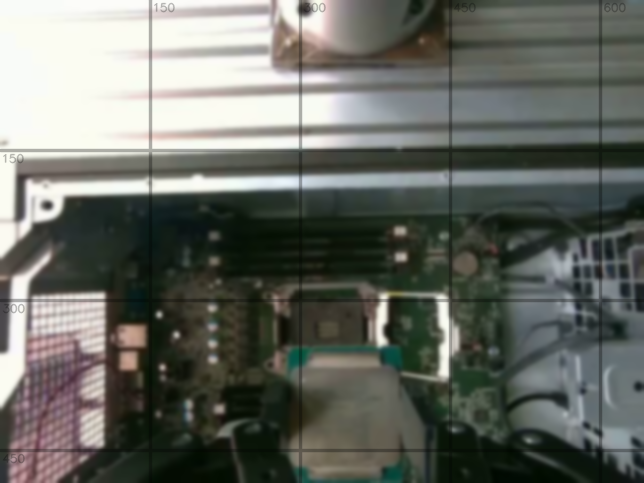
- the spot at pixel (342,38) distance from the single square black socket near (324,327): 245 millimeters.
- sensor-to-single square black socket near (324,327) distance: 323 millimeters.
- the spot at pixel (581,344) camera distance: 250 millimeters.
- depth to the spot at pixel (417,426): 127 millimeters.
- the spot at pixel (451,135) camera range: 354 millimeters.
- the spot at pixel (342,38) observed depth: 341 millimeters.
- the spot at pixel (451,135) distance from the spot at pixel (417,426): 289 millimeters.
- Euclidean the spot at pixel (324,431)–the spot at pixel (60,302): 190 millimeters.
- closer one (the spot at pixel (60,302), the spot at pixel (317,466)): The spot at pixel (317,466).
